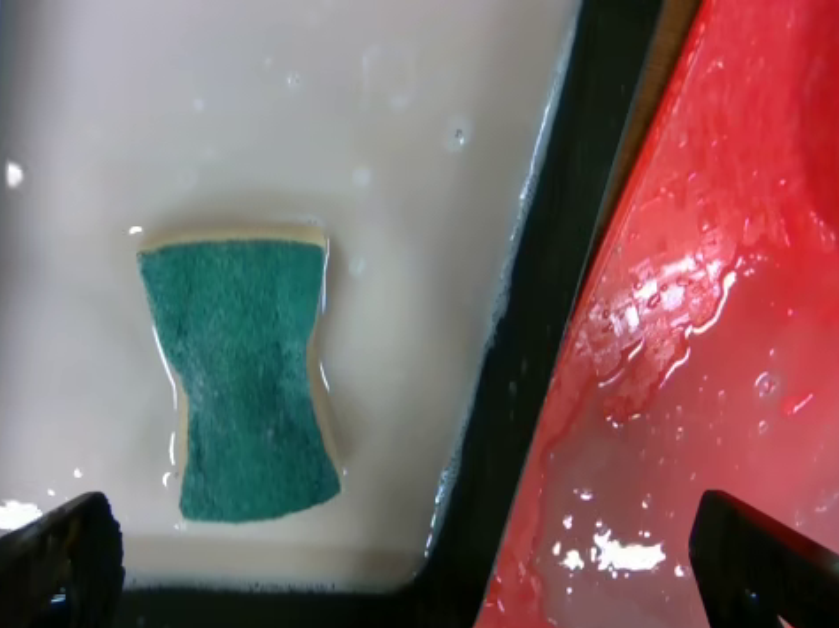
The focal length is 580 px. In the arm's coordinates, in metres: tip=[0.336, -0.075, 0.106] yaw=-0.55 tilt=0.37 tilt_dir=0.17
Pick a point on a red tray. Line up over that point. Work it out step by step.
Red tray: at (724, 354)
Where the gripper would land: (316, 349)
Offset right in the image ≈ 0.181 m
Offset up in the image ≈ -0.014 m
Image right, in the arm's axes = (cos(yaw), sin(yaw)) = (cos(-0.55), sin(-0.55)) = (0.853, -0.523)
Image up, in the arm's axes = (-sin(yaw), cos(yaw)) = (0.523, 0.853)
Move = offset right · image right + offset up · image up = 0.181 · (0.853, -0.523) + (-0.014) · (0.523, 0.853) = (0.147, -0.107) m
New position = tip + move = (0.336, -0.075) + (0.147, -0.107) = (0.483, -0.182) m
Length of the move = √(0.147² + (-0.107)²) = 0.182 m
Lined up before the move (within 0.02 m)? 0.182 ≥ 0.02, so no
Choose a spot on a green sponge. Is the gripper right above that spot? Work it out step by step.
Green sponge: at (245, 382)
Where the gripper would land: (316, 349)
Offset right in the image ≈ -0.024 m
Offset up in the image ≈ -0.003 m
Image right, in the arm's axes = (cos(yaw), sin(yaw)) = (cos(-0.55), sin(-0.55)) = (0.853, -0.523)
Image up, in the arm's axes = (-sin(yaw), cos(yaw)) = (0.523, 0.853)
Move = offset right · image right + offset up · image up = -0.024 · (0.853, -0.523) + (-0.003) · (0.523, 0.853) = (-0.022, 0.010) m
New position = tip + move = (0.336, -0.075) + (-0.022, 0.010) = (0.314, -0.065) m
Length of the move = √((-0.022)² + 0.010²) = 0.024 m
Lined up (within 0.02 m)? 0.024 ≥ 0.02, so no
